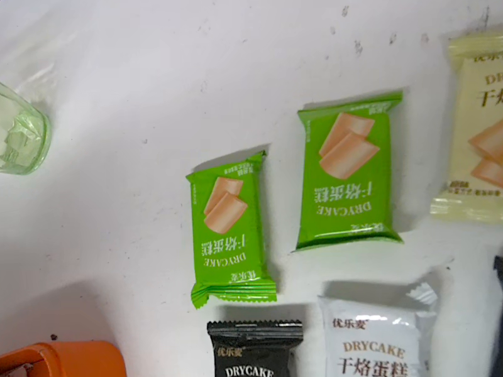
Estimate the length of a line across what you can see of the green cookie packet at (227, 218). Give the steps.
Actual size ~ 7.6 cm
Endpoints: (224, 165), (234, 301)
Size in pixels = sqrt((234 - 224)**2 + (301 - 165)**2) = 136 px
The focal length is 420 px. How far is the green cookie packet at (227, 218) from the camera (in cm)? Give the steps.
Distance = focal length * actual size / size in pixels = 420 * 7.6 / 136 = 23.5 cm
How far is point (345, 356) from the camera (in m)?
0.203
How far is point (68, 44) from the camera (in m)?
0.369
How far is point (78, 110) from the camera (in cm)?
34.9
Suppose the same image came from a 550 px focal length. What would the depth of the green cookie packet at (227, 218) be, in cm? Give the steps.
Distance = focal length * actual size / size in pixels = 550 * 7.6 / 136 = 30.7 cm
